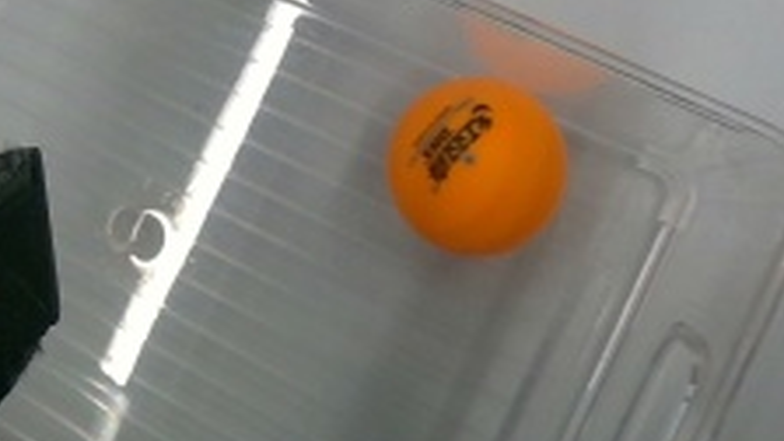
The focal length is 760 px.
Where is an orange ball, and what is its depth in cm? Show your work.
Pixel: (477, 152)
Edges: (390, 166), (565, 166)
Size in pixels = 565 - 390 = 175 px
Physical size ≈ 3.9 cm
Depth = focal length × physical size / size in pixels = 760 × 3.9 / 175 = 16.9 cm
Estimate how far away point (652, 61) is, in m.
0.198
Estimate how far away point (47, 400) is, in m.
0.222
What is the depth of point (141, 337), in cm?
21.8
